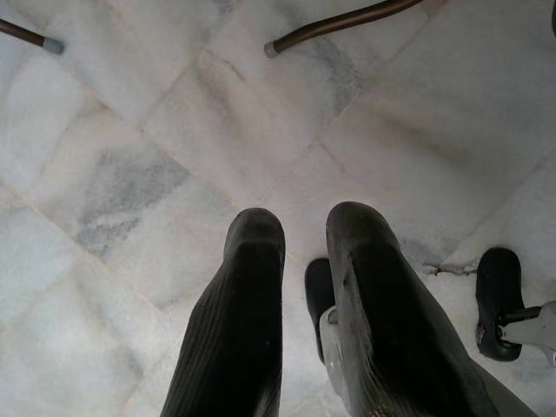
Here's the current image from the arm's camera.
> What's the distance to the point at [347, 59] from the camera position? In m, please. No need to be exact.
0.65 m.
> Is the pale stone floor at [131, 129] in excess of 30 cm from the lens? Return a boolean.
True
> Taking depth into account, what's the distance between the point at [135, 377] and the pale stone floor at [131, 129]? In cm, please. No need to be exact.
48 cm.
